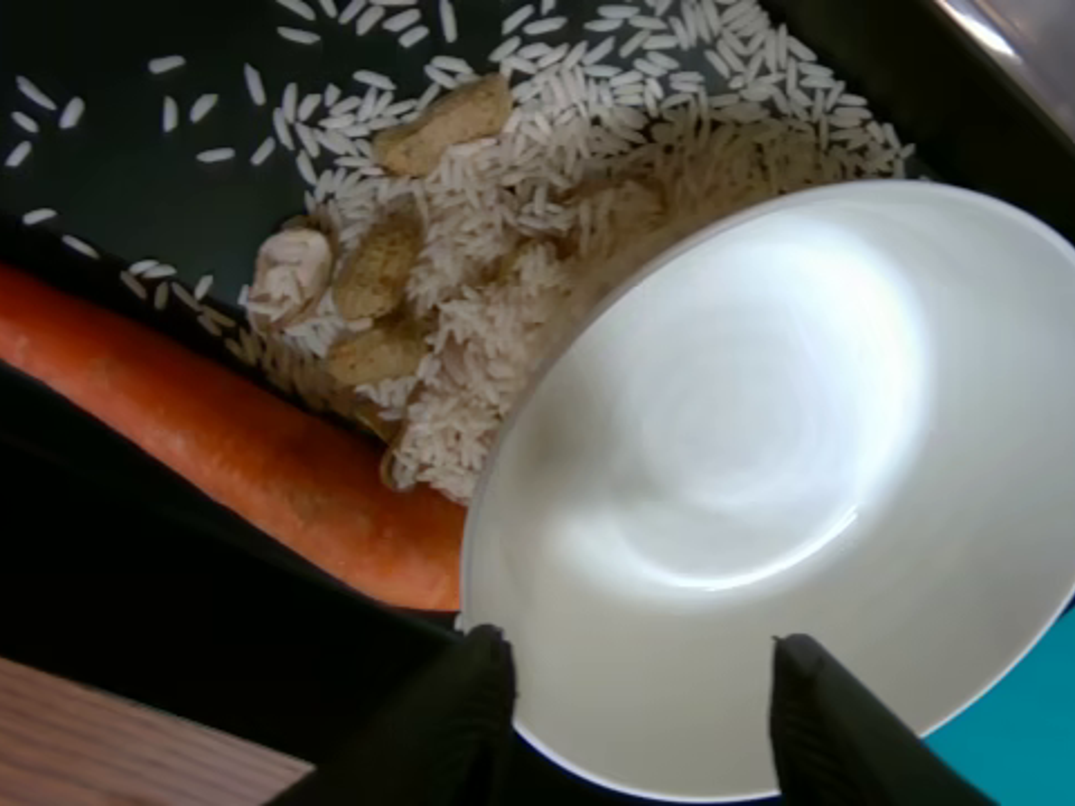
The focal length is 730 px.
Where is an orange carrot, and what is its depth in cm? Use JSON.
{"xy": [193, 426], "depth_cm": 14.1}
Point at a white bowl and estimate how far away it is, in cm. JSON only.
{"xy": [825, 448], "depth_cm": 16.6}
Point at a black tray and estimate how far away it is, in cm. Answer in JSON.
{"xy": [61, 182], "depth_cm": 13.7}
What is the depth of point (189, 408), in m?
0.142
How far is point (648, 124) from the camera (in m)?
0.139
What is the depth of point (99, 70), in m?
0.129
